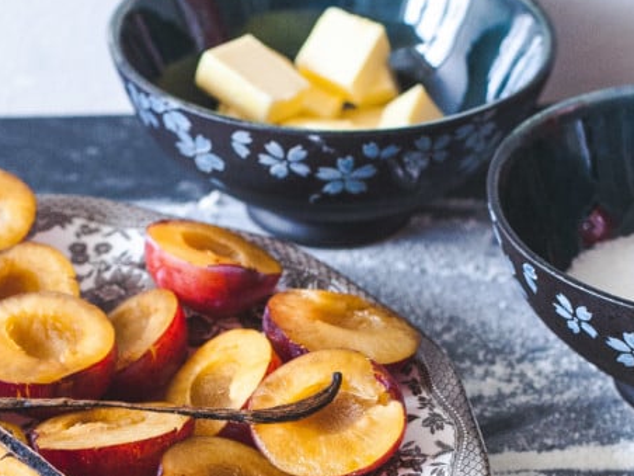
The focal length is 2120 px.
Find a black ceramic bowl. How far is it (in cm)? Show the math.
Pixel: (282, 10)
Endpoints: (118, 70), (544, 77)
Apparent span = sqrt((544 - 118)^2 + (77 - 70)^2) = 426 px
Actual span: about 13.0 cm
Depth = focal length * actual span / apparent span = 2120 * 13.0 / 426 = 64.7 cm
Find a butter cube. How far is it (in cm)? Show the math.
Pixel: (250, 79)
Endpoints: (199, 58), (299, 100)
Apparent span = sqrt((299 - 199)^2 + (100 - 58)^2) = 108 px
Actual span: about 3.2 cm
Depth = focal length * actual span / apparent span = 2120 * 3.2 / 108 = 62.8 cm
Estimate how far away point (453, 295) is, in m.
0.630
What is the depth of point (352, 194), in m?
0.604
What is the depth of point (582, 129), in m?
0.602
